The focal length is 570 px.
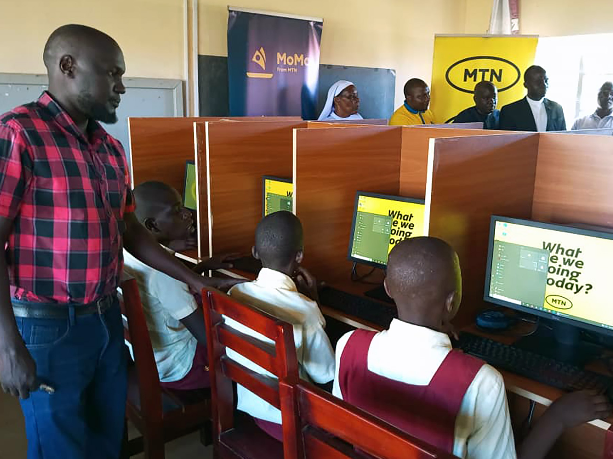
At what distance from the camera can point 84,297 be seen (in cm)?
149

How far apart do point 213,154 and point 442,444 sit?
5.36 ft

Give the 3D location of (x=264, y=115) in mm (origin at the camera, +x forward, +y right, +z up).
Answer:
(4196, -307, 837)

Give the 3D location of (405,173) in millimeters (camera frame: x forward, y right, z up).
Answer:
(2415, 417, 236)

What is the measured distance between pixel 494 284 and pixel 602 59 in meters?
4.28

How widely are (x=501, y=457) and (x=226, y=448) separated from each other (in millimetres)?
754

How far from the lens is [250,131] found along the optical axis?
8.42 feet

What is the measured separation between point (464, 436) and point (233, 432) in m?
0.71

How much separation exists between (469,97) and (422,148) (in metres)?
3.15

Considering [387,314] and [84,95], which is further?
[387,314]

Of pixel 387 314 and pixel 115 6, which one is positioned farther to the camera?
pixel 115 6

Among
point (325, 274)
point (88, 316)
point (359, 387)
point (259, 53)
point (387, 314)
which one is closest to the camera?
point (359, 387)

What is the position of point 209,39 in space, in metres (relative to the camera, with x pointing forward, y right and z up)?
(3.86, -0.65, 1.28)

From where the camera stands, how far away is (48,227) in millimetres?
1410

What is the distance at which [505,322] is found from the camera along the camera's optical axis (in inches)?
68.9

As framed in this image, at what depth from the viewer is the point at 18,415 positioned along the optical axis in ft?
8.58

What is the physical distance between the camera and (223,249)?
8.53 feet

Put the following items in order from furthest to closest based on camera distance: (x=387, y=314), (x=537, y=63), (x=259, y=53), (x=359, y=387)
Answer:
(x=537, y=63), (x=259, y=53), (x=387, y=314), (x=359, y=387)

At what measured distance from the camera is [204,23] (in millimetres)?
3813

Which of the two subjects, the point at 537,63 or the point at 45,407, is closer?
the point at 45,407

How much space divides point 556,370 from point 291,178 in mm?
1430

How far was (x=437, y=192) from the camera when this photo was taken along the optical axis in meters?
1.69

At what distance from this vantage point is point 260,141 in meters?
2.61
